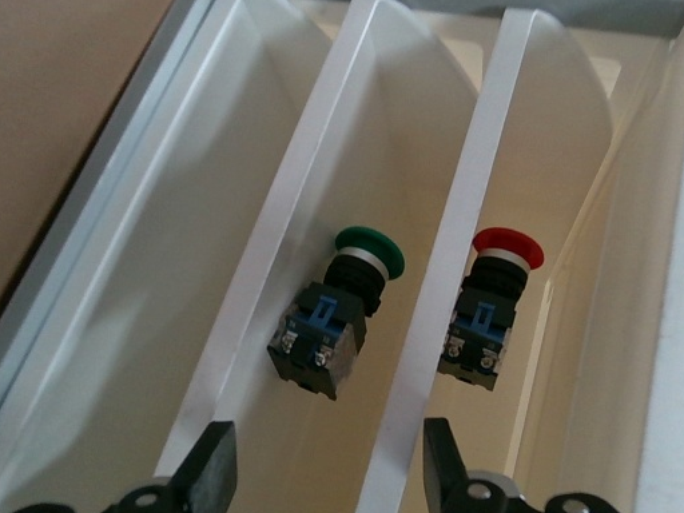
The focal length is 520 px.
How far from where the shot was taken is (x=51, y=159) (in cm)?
19.7

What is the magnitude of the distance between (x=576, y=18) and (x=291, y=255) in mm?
147

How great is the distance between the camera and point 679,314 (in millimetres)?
131

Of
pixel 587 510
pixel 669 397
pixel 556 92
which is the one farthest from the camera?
pixel 556 92

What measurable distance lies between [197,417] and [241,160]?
5.51 inches

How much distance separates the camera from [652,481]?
0.12m

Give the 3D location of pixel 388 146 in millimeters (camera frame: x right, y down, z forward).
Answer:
(26, -61, 287)

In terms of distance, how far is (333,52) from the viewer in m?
0.21

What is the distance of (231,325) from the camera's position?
17.9cm

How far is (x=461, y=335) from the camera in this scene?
249 millimetres

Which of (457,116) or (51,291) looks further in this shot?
(457,116)

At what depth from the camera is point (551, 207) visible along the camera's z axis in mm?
325

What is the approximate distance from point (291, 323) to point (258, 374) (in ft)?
0.10

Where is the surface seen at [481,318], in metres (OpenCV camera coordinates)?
(0.068, 0.030, 0.250)

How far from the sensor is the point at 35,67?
182mm

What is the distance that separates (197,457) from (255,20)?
0.20m

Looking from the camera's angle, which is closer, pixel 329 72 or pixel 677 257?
pixel 677 257

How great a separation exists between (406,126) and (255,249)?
13.0cm

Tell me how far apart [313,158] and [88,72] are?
9.2 centimetres

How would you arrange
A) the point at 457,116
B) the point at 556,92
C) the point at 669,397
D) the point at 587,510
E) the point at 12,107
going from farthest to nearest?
the point at 457,116
the point at 556,92
the point at 12,107
the point at 669,397
the point at 587,510

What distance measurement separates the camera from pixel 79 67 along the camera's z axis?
197 mm

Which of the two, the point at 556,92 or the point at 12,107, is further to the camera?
the point at 556,92

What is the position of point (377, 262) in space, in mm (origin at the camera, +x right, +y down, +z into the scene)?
(18, 3, 259)
